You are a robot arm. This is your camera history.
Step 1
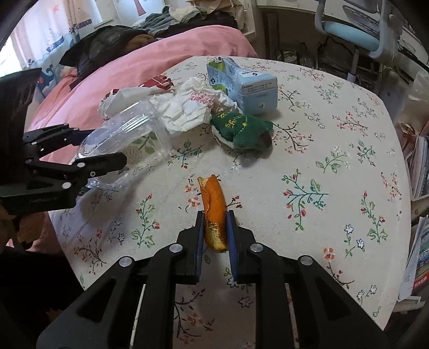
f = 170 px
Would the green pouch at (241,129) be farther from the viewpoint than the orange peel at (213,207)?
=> yep
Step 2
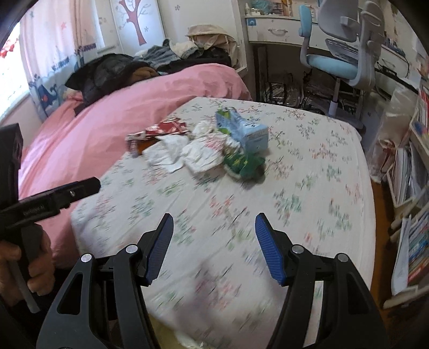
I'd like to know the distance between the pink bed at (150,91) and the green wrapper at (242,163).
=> 44.6 centimetres
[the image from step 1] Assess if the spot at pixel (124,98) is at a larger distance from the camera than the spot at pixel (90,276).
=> yep
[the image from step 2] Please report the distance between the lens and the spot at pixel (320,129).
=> 30.7 centimetres
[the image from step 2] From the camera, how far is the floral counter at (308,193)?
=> 21.0 centimetres
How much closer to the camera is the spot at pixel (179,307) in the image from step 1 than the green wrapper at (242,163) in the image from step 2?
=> 14.4 centimetres
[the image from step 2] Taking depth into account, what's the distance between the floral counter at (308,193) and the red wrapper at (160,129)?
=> 31.3 centimetres
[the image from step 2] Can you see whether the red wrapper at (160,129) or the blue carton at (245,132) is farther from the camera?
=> the red wrapper
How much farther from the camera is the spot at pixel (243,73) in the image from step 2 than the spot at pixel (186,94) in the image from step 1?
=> 74.0 centimetres
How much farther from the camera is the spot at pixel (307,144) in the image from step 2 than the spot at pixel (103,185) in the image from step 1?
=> 13.1 centimetres
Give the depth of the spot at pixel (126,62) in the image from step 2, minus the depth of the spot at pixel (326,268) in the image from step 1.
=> 63.2 centimetres
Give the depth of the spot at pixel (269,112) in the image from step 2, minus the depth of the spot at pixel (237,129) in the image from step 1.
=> 23.0 centimetres
